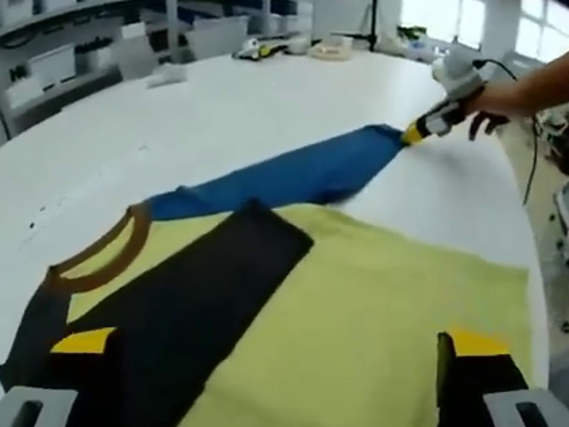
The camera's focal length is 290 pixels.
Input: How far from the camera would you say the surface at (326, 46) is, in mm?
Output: 1311 millimetres.
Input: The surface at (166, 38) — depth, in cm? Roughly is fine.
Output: 235 centimetres.
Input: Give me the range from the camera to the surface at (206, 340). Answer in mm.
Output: 186 millimetres.
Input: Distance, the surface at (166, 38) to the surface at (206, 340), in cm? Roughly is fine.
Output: 309 centimetres.
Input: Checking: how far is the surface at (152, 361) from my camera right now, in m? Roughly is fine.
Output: 0.17 metres.
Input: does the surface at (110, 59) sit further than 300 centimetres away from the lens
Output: No.
